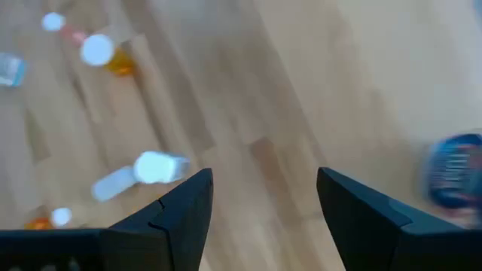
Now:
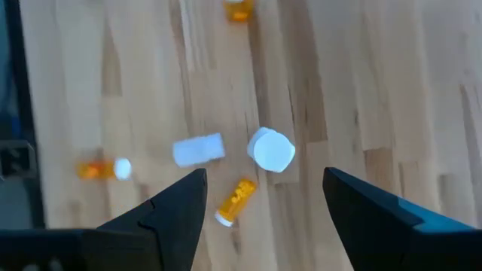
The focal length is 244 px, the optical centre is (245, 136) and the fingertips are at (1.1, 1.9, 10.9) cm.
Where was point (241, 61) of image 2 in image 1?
[133, 103]
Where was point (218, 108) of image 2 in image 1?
[124, 144]
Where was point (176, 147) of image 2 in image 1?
[97, 185]
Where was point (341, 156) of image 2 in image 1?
[230, 155]
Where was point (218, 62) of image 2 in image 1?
[117, 110]
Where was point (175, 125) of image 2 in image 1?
[94, 167]
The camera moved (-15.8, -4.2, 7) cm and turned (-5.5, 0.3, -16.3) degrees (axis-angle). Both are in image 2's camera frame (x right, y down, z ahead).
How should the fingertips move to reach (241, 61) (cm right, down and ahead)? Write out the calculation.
Same point in image 1: (133, 103)
Lens distortion: small
With the camera's turn undone = (133, 103) rotated by (5.5, -0.3, 16.3) degrees = (146, 48)
Shift in x = 146 - 241 = -95 px
Pixels from centre = 146 - 245 = -99 px
Depth = (focal length · move right - pixels from centre · move ahead) / shift = (244 · (-15.8) - (-99) · 7) / (-95) = (-3855.2 - (-693)) / (-95) = -3162.2 / (-95) = 33.3 cm
Right of the camera = (x - centre x) · depth / focal length = (241 - 245) · 33.3 / 244 = -0.5 cm
Down from the camera = (y - centre y) · depth / focal length = (61 - 136) · 33.3 / 244 = -10.2 cm
From the fingertips = (right, down, depth) - fingertips = (-0.5, -10.2, 33.3) - (1.1, 1.9, 10.9) = (-1.6, -12.1, 22.4) cm
Between the fingers? no
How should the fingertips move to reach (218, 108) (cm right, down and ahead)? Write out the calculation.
Same point in image 1: (124, 144)
Lens distortion: small
With the camera's turn undone = (124, 144) rotated by (5.5, -0.3, 16.3) degrees = (127, 86)
Shift in x = 127 - 218 = -91 px
Pixels from centre = 127 - 245 = -118 px
Depth = (focal length · move right - pixels from centre · move ahead) / shift = (244 · (-15.8) - (-118) · 7) / (-91) = (-3855.2 - (-826)) / (-91) = -3029.2 / (-91) = 33.3 cm
Right of the camera = (x - centre x) · depth / focal length = (218 - 245) · 33.3 / 244 = -3.7 cm
Down from the camera = (y - centre y) · depth / focal length = (108 - 136) · 33.3 / 244 = -3.8 cm
From the fingertips = (right, down, depth) - fingertips = (-3.7, -3.8, 33.3) - (1.1, 1.9, 10.9) = (-4.8, -5.7, 22.4) cm
Between the fingers? no
